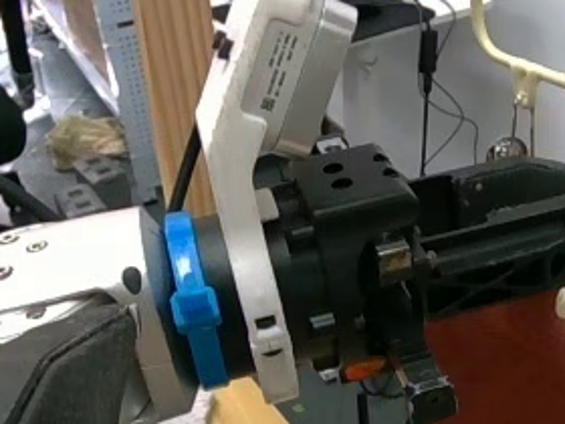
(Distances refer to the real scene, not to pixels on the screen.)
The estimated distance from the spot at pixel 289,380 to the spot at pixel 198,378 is 0.03m.
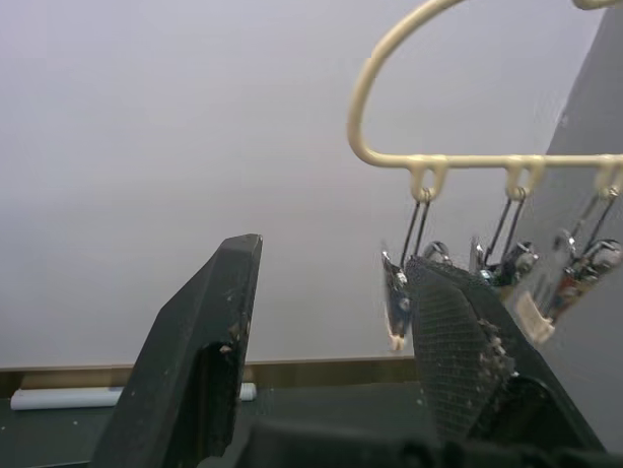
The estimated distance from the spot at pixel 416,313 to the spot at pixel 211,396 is 0.05m.
